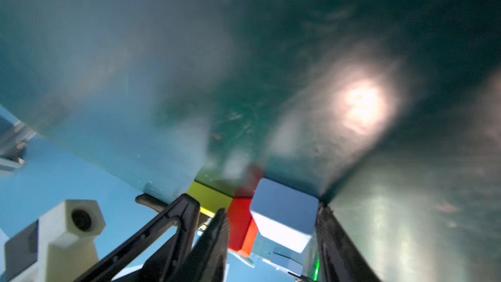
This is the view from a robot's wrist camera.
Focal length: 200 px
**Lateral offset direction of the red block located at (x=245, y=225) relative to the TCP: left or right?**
left

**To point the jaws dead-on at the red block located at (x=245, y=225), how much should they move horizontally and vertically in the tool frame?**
left: 1.9 cm; down: 3.0 cm

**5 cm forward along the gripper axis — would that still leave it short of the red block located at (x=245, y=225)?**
no

